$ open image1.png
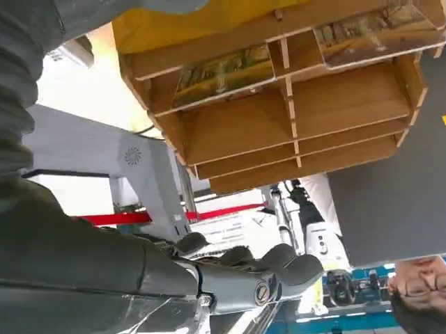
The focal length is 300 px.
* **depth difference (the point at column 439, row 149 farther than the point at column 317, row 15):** 156 millimeters
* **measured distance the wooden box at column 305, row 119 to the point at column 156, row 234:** 1343 millimeters
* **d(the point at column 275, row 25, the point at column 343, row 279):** 2388 millimeters
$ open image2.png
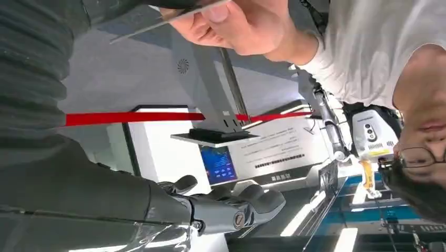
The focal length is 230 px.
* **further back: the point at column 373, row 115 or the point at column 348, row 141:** The point at column 348, row 141
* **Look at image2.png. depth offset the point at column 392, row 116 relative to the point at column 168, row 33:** -275 millimeters
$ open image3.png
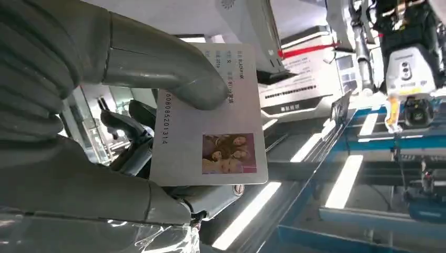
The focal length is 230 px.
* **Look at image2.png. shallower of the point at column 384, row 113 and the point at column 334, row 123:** The point at column 384, row 113
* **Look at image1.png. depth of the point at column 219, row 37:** 188 millimeters
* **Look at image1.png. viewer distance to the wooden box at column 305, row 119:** 267 millimeters
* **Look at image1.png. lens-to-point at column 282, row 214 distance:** 2370 millimeters
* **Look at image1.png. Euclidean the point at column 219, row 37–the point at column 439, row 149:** 294 millimeters
